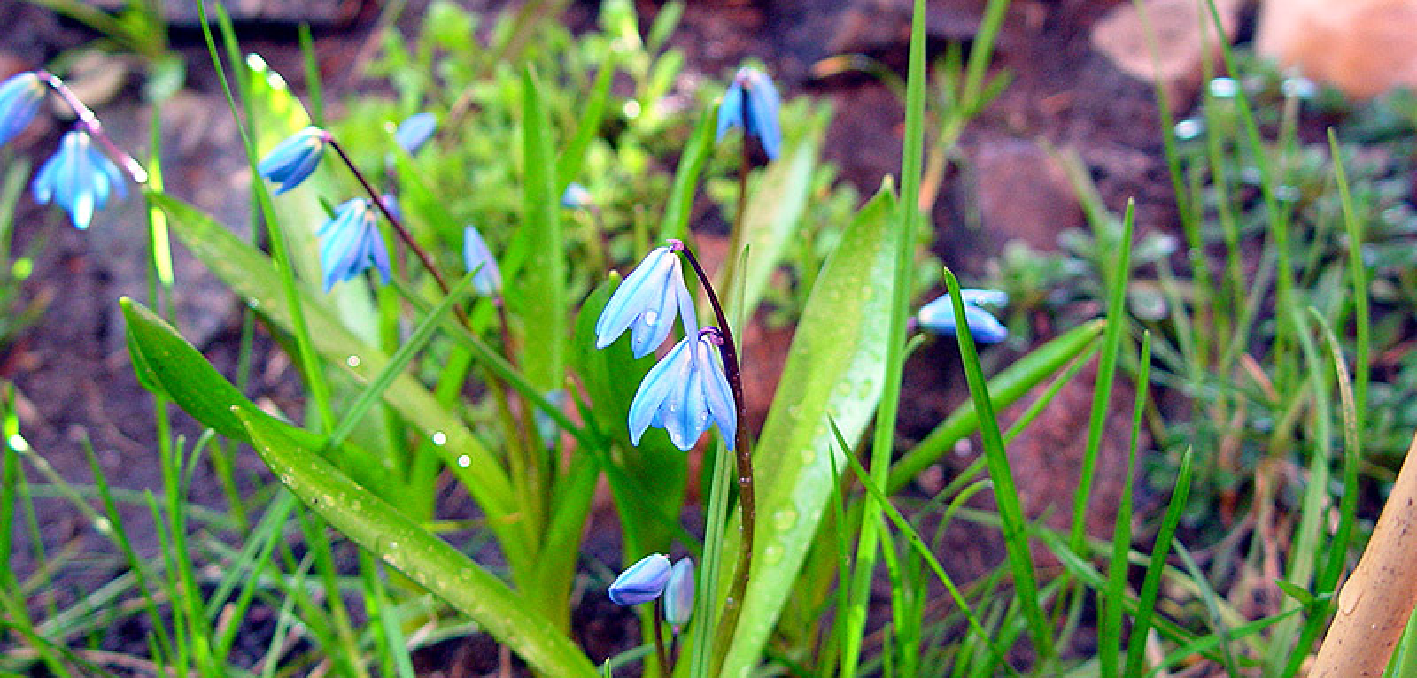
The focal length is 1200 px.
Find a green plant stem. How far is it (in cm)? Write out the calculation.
Position in the image: (741, 461)
Edges: (681, 241), (720, 662)
Apparent size = √((720 - 681)² + (662 - 241)²) = 423 px
Physical size ≈ 7.3 cm
Depth = focal length × physical size / apparent size = 1200 × 7.3 / 423 = 20.7 cm
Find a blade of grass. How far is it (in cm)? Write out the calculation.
Position in the image: (1001, 482)
Edges: (948, 269), (1044, 662)
Apparent size = √((1044 - 948)² + (662 - 269)²) = 405 px
Physical size ≈ 7.5 cm
Depth = focal length × physical size / apparent size = 1200 × 7.5 / 405 = 22.2 cm
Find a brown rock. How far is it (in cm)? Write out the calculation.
Position in the image: (1024, 193)
Edges: (985, 144), (1056, 248)
Apparent size = √((1056 - 985)² + (248 - 144)²) = 126 px
Physical size ≈ 4.5 cm
Depth = focal length × physical size / apparent size = 1200 × 4.5 / 126 = 42.9 cm
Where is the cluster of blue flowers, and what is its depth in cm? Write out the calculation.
Position in the image: (682, 367)
Edges: (640, 262), (698, 438)
Apparent size = √((698 - 640)² + (438 - 262)²) = 185 px
Physical size ≈ 2.9 cm
Depth = focal length × physical size / apparent size = 1200 × 2.9 / 185 = 18.8 cm
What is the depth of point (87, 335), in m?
0.45
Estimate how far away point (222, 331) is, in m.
0.43
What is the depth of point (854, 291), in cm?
25.8
